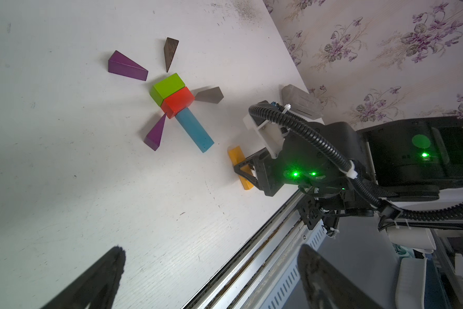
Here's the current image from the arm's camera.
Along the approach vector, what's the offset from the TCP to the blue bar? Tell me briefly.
Estimated 28.1 cm.
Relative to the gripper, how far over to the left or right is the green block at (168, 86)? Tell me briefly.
8.1 cm left.
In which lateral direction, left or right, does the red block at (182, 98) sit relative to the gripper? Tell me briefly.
Left, no doubt.
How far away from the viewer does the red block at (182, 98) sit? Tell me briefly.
Looks like 34.0 cm.
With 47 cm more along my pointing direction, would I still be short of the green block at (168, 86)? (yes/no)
no
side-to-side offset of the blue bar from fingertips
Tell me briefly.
5.1 cm left, more or less.
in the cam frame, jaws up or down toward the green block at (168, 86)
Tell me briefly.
I'd say up.
